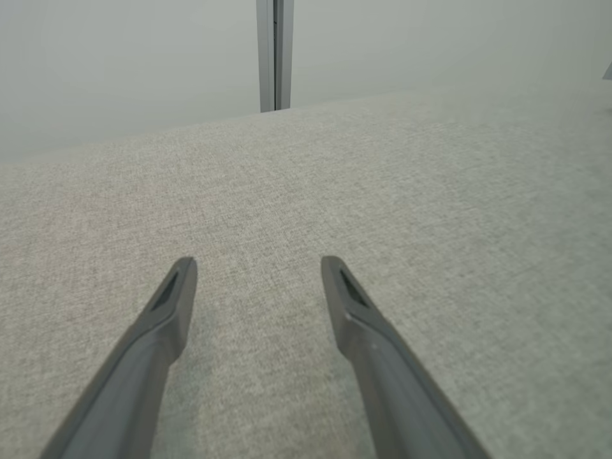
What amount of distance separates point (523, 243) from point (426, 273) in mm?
53

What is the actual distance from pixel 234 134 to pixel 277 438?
0.217 m

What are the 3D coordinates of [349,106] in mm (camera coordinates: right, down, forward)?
(39, -113, 296)

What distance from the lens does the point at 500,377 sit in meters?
0.102

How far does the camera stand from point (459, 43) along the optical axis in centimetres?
68.4

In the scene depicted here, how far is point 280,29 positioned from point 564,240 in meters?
0.545

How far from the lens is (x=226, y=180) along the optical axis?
7.30 inches

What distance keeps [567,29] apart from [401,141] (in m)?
0.830

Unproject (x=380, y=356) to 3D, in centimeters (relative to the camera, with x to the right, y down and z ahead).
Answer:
(1.6, 2.7, 6.8)

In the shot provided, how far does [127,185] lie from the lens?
0.601ft

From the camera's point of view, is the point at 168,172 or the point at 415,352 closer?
the point at 415,352

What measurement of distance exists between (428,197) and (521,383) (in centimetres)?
9.8

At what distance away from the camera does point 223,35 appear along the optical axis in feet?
1.616

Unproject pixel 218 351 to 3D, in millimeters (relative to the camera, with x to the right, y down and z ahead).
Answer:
(-30, 41, 101)

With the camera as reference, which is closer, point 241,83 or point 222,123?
point 222,123

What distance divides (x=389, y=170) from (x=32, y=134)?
0.539m

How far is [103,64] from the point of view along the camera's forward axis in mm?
430

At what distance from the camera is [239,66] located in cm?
53.2

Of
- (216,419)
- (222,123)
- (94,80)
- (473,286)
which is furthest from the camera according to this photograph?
(94,80)

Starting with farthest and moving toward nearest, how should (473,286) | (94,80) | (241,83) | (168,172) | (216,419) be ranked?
(241,83), (94,80), (168,172), (473,286), (216,419)

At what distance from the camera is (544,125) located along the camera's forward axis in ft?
0.869

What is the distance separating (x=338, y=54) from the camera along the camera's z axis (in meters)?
0.603

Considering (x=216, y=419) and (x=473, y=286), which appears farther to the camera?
(x=473, y=286)
